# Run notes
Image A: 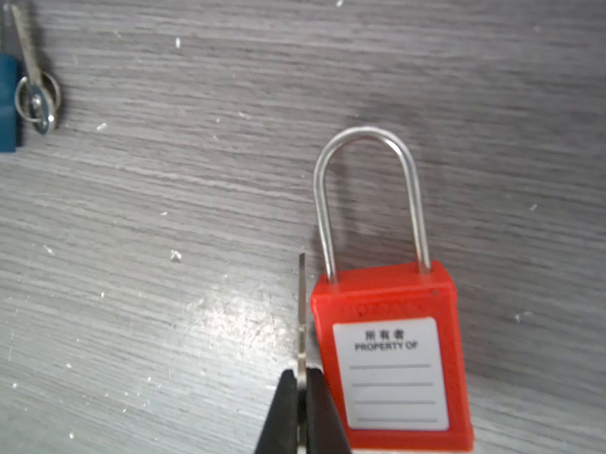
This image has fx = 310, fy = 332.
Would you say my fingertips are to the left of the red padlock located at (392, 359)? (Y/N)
Y

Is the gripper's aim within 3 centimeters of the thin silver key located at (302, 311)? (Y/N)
Y

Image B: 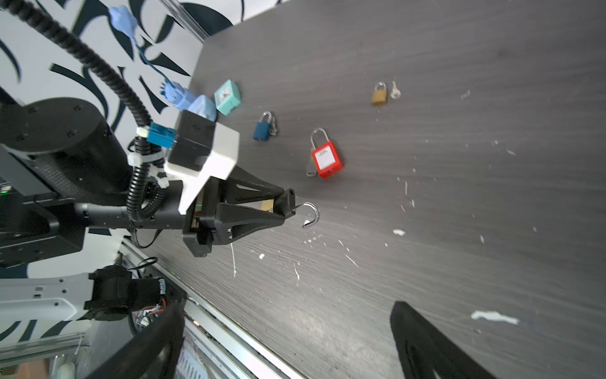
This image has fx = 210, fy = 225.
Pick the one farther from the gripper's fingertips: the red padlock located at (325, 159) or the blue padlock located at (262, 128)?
The blue padlock

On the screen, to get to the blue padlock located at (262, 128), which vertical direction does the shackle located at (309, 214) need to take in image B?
Up

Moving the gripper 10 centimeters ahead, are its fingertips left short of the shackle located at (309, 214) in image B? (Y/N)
Y

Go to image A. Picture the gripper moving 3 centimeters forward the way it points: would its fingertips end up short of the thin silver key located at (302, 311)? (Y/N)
N

